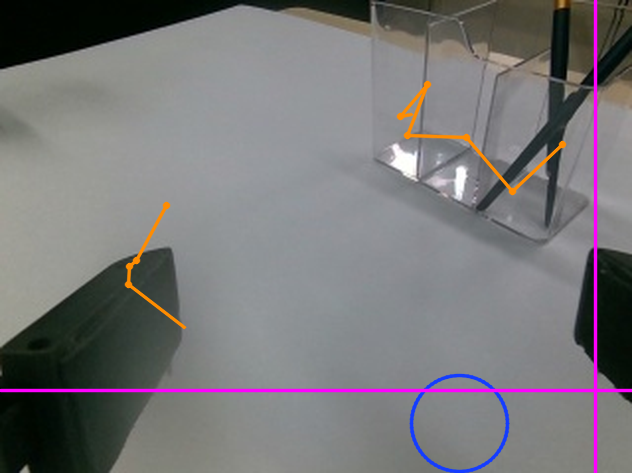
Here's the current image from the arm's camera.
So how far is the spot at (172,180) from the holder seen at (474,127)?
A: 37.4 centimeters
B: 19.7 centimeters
B
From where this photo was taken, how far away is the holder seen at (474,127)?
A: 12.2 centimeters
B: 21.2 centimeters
B
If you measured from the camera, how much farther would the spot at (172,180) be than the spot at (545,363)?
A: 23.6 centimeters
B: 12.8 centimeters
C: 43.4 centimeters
B
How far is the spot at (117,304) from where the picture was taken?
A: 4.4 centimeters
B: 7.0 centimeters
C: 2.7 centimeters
B
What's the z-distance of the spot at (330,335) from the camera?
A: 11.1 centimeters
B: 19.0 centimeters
B
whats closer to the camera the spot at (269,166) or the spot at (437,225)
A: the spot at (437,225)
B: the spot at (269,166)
A
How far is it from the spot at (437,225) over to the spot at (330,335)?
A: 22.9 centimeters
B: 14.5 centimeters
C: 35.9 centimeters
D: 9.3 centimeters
D
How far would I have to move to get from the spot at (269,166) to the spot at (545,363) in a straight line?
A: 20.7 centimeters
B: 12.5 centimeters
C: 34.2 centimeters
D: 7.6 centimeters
A
